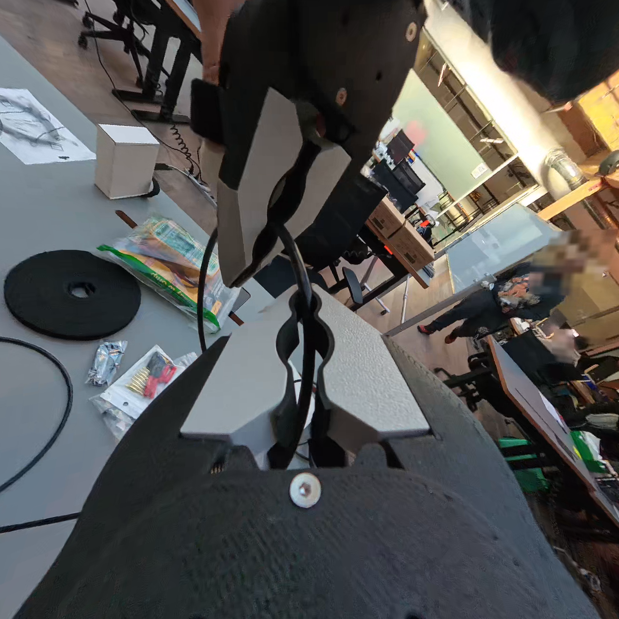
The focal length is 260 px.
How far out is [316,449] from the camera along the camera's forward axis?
0.63 meters

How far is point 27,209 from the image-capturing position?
515 mm

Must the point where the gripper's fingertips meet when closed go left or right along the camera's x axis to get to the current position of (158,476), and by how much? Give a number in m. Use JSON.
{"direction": "left", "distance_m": 0.031}

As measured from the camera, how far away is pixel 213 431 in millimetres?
64

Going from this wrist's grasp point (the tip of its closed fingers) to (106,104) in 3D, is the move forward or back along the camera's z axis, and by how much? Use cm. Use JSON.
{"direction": "forward", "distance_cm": 169.5}

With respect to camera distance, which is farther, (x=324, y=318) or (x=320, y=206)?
(x=320, y=206)

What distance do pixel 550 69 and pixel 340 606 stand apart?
127 mm

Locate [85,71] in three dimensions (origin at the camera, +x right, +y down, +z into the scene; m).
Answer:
(-1.620, -1.727, 1.882)

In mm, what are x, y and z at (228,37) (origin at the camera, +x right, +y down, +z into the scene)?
(-28, -93, 89)

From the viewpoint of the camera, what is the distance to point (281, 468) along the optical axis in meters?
0.13

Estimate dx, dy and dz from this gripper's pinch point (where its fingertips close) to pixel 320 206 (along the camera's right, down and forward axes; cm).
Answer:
(0.8, -4.8, 0.2)

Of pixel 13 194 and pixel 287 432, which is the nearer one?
pixel 287 432

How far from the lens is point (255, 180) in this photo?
119 millimetres

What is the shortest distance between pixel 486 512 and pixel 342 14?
0.506 feet

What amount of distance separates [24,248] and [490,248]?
7.401 ft

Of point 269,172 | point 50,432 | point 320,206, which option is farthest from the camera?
point 50,432

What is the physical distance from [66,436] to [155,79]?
2.70 meters

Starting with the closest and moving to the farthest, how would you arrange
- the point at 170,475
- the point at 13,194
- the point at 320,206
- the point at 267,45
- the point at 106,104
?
the point at 170,475 < the point at 267,45 < the point at 320,206 < the point at 13,194 < the point at 106,104

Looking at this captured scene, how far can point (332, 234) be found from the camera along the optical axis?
134.3cm

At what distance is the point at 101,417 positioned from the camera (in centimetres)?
42.6

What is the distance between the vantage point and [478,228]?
221.2cm

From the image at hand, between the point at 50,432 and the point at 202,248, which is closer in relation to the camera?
the point at 50,432

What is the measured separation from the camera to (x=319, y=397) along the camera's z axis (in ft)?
0.25

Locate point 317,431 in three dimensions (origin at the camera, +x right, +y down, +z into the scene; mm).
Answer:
(20, 302, 644)

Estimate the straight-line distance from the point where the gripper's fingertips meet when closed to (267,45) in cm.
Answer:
10.1

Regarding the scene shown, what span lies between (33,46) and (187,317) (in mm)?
2532
